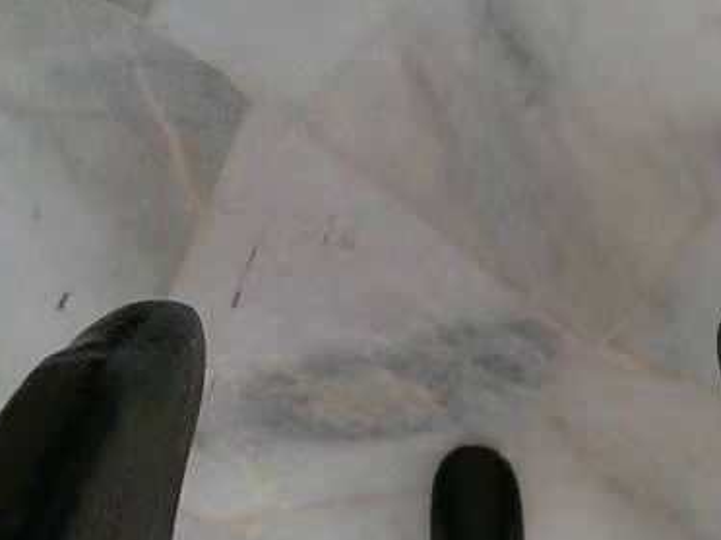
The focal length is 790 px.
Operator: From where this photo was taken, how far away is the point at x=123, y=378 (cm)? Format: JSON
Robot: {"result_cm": 7.3}
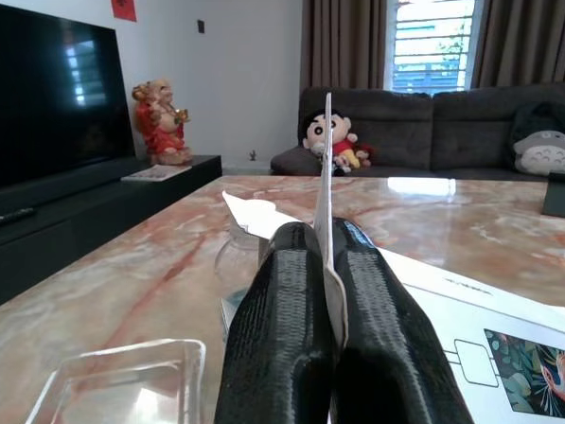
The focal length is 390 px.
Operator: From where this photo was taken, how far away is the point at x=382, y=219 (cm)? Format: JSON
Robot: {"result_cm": 64.6}
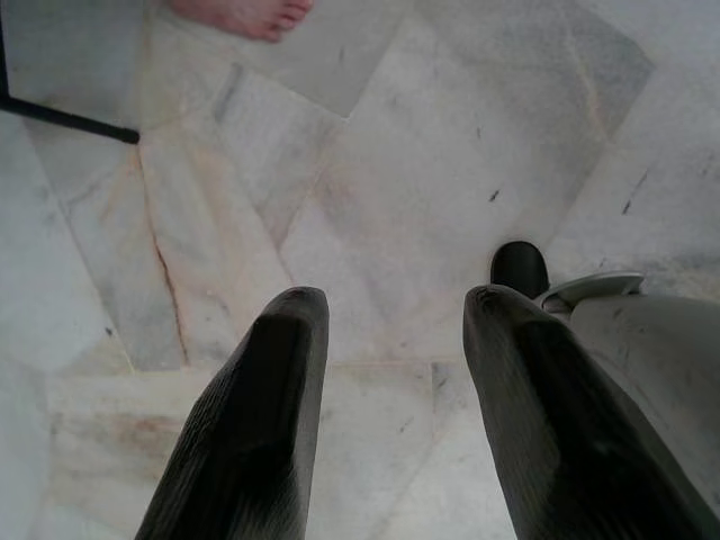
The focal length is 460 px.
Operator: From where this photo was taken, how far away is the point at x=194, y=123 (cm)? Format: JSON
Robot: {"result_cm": 72.4}
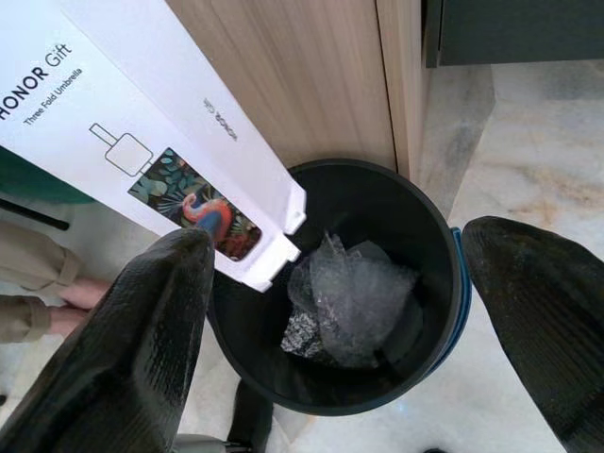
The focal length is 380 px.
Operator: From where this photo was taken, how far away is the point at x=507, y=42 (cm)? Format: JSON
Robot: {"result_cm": 46.9}
